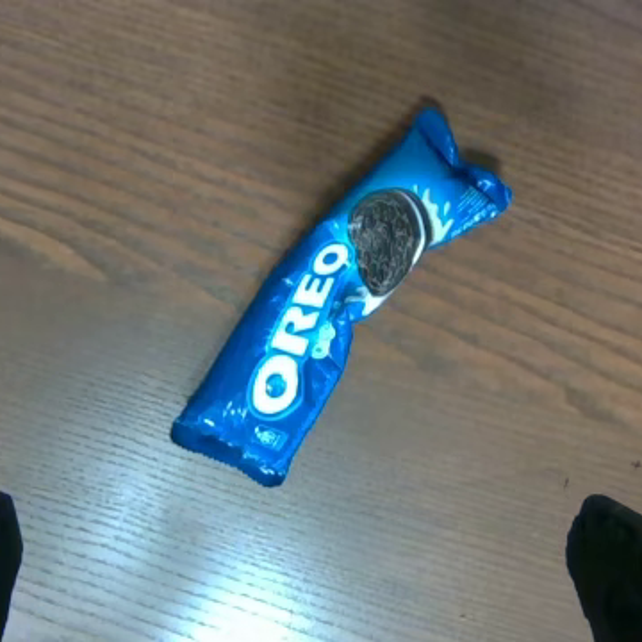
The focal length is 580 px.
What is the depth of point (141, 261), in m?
0.29
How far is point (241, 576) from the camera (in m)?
0.30
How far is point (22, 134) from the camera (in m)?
0.29
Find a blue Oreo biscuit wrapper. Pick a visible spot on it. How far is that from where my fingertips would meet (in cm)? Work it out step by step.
Where the fingertips would meet: pixel (286, 527), depth ~ 9.5 cm
Blue Oreo biscuit wrapper: pixel (427, 197), depth ~ 26.1 cm
Forward = object depth - fingertip depth = 26.1 - 9.5 = 16.6 cm
Right of the fingertips ~ 6.2 cm
Down from the fingertips ~ -9.0 cm
Distance = sqrt(forward**2 + right**2 + down**2) = sqrt(16.6**2 + 6.2**2 + (-9.0)**2) = 19.9 cm
